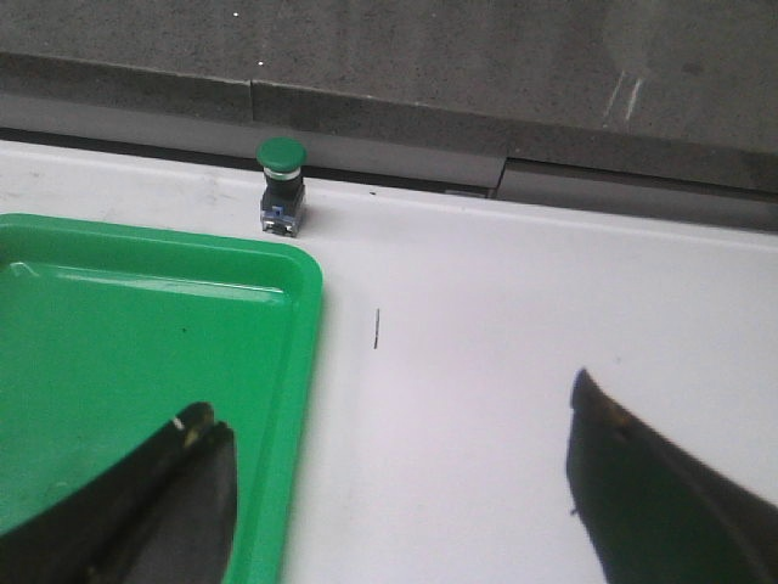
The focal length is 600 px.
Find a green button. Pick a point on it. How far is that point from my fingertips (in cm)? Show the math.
Where the fingertips would meet: at (400, 442), depth ≈ 11.7 cm
Green button: at (282, 155), depth ≈ 46.6 cm
Forward = object depth - fingertip depth = 46.6 - 11.7 = 34.9 cm
Right of the fingertips ≈ -8.3 cm
Down from the fingertips ≈ -12.7 cm
Distance = √(forward² + right² + down²) = √(34.9² + (-8.3)² + (-12.7)²) = 38.1 cm
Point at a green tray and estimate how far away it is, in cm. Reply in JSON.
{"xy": [130, 323], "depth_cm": 43.4}
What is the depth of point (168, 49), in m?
0.509
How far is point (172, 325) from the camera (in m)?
0.436
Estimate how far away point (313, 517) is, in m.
0.361
